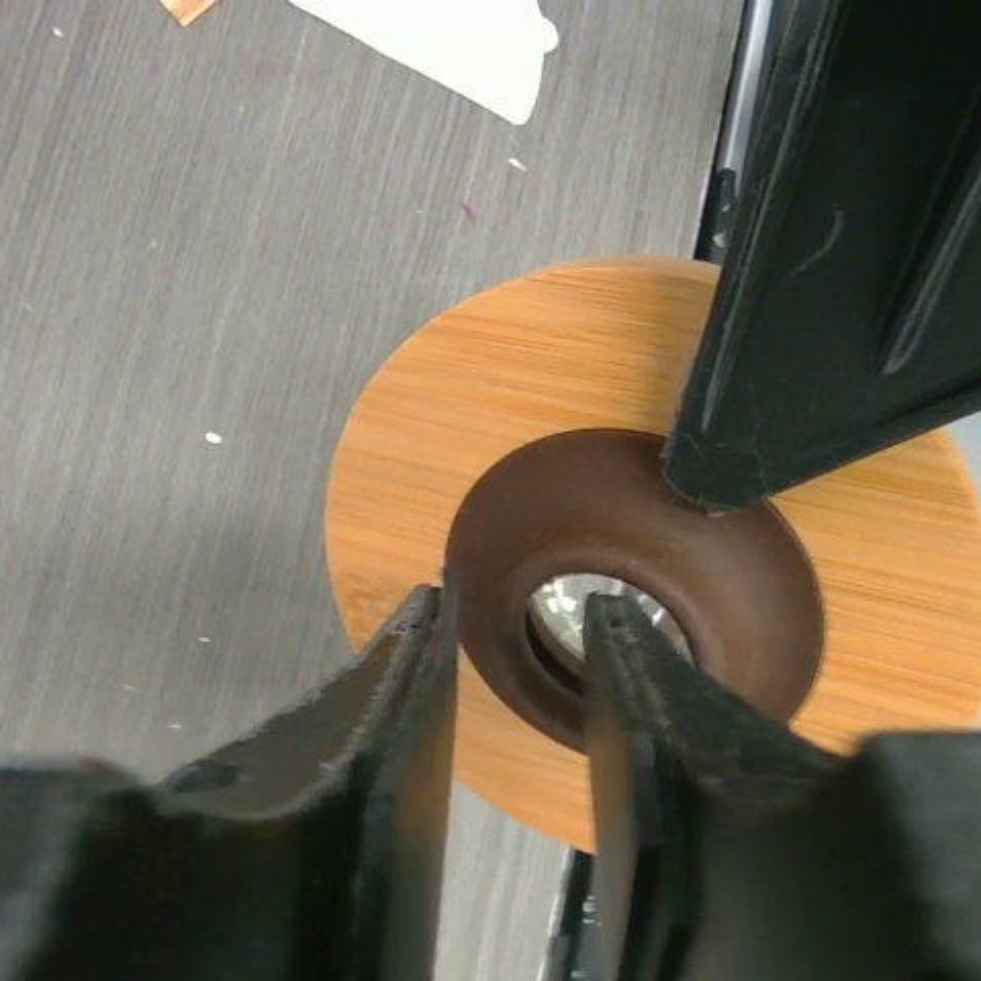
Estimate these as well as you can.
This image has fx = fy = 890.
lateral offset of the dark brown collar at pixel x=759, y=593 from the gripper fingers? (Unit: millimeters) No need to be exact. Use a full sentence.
The sideways correction needed to align the end effector with the dark brown collar at pixel x=759, y=593 is 38 mm to the right.

